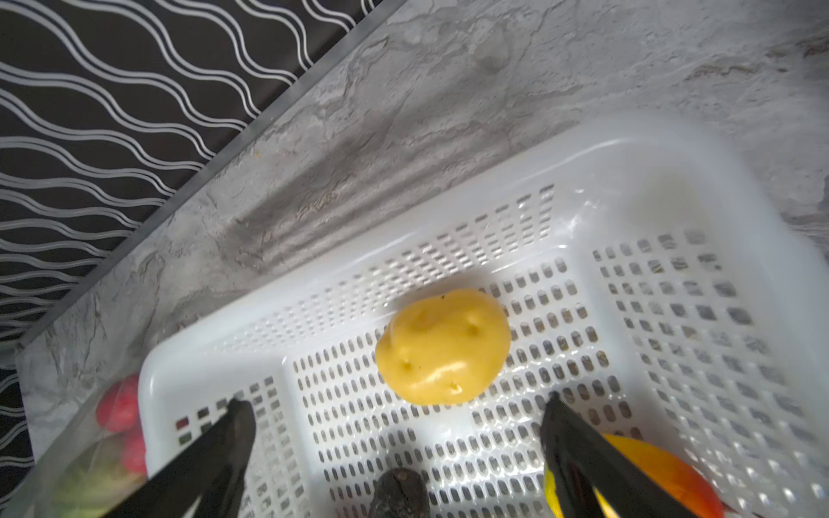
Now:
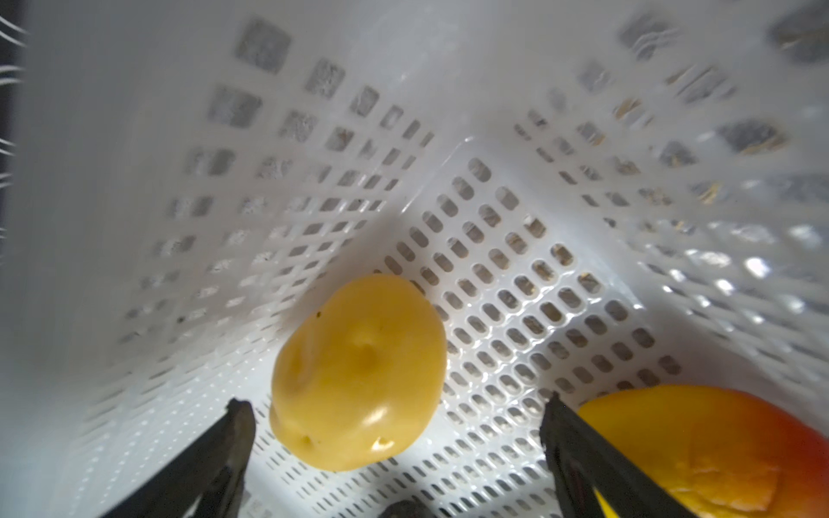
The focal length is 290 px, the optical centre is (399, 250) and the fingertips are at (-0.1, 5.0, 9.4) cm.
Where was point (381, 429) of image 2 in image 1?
[461, 376]
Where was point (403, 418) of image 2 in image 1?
[476, 375]
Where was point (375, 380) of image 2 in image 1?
[474, 343]
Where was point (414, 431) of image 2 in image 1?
[476, 389]
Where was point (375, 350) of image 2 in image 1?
[478, 329]
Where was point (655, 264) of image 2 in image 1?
[646, 355]
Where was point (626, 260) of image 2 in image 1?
[630, 350]
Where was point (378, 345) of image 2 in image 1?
[480, 327]
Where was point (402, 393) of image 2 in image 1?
[481, 361]
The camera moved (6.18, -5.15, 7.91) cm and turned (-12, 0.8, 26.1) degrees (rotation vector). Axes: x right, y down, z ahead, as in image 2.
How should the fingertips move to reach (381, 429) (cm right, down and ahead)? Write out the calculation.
Match in image 1: (461, 376)
Lens distortion: small
With the camera's turn undone = (461, 376) rotated by (12, -0.8, -26.1) degrees = (487, 275)
Disparity in y = 275 - 429 = -154 px
Pixels from centre = 275 - 250 = 25 px
Depth = (focal length * move down - pixels from centre * move ahead) / disparity = (290 * (-5.15) - 25 * 7.91) / (-154) = (-1493.5 - 197.75) / (-154) = -1691.25 / (-154) = 11.0 cm
Right of the camera ≈ -0.7 cm
Down from the camera ≈ 6.4 cm
From the fingertips = (right, down, depth) - fingertips = (-0.7, 6.4, 11.0) - (-0.1, 5.0, 9.4) = (-0.6, 1.4, 1.6) cm
Between the fingers? no
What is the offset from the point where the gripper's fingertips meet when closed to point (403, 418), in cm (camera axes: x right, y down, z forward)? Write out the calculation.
Match in image 1: (476, 375)
Lens distortion: small
With the camera's turn undone = (476, 375) rotated by (12, -0.8, -26.1) degrees = (499, 268)
Disparity in y = 268 - 418 = -150 px
Pixels from centre = 268 - 250 = 18 px
Depth = (focal length * move down - pixels from centre * move ahead) / disparity = (290 * (-5.15) - 18 * 7.91) / (-150) = (-1493.5 - 142.38) / (-150) = -1635.88 / (-150) = 10.9 cm
Right of the camera ≈ 0.1 cm
Down from the camera ≈ 5.9 cm
From the fingertips = (right, down, depth) - fingertips = (0.1, 5.9, 10.9) - (-0.1, 5.0, 9.4) = (0.2, 0.9, 1.5) cm
Between the fingers? maybe
